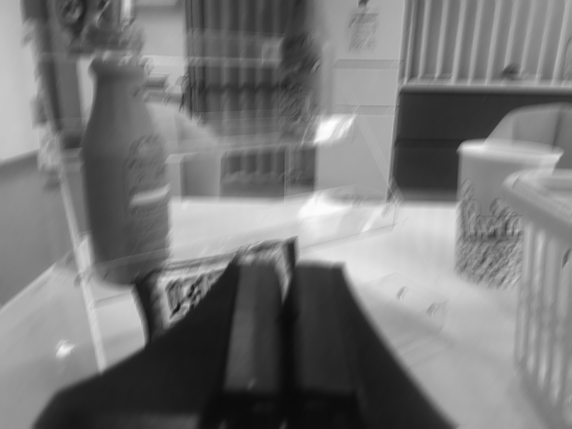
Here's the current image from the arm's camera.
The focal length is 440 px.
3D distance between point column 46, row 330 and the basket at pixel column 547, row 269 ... 49.4 cm
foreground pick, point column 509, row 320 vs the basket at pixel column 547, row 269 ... The basket at pixel column 547, row 269
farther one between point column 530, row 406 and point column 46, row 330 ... Point column 46, row 330
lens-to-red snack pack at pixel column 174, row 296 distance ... 33.3 cm
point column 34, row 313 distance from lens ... 51.7 cm
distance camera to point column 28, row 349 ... 45.1 cm
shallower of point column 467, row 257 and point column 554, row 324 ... Point column 554, row 324
